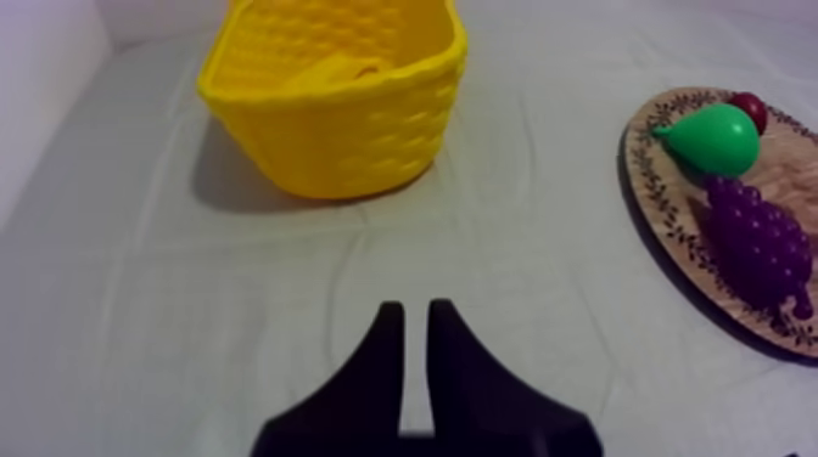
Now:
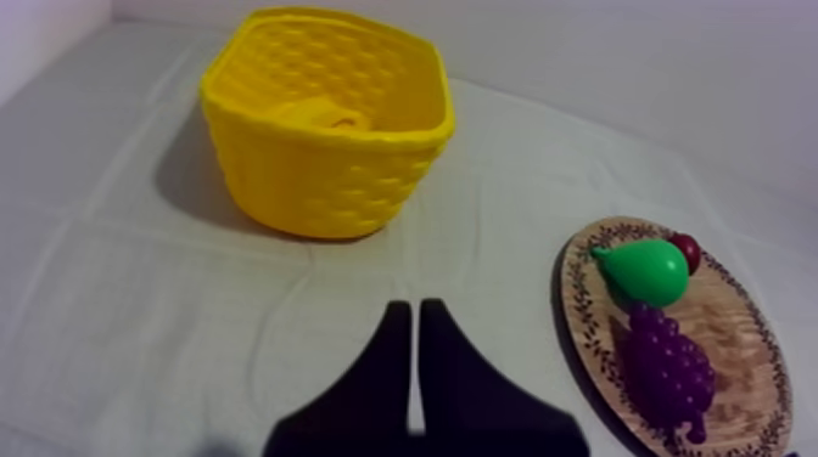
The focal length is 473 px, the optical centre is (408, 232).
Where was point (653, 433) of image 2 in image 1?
[757, 316]
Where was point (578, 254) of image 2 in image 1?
[639, 139]
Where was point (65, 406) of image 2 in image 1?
[158, 435]
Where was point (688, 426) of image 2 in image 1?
[792, 300]
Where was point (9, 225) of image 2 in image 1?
[67, 280]
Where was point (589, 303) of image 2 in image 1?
[663, 188]
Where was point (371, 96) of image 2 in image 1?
[384, 38]
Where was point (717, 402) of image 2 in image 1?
[816, 268]
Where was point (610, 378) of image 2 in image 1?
[701, 265]
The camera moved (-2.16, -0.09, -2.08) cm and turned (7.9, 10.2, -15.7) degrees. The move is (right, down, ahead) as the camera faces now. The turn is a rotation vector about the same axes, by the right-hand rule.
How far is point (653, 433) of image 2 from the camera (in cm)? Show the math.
Same point in image 1: (757, 316)
Lens distortion: too large to triangulate
Depth ≈ 30.7 cm
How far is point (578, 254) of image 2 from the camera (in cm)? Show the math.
Same point in image 1: (639, 139)
Lens distortion: too large to triangulate
Depth ≈ 45.0 cm
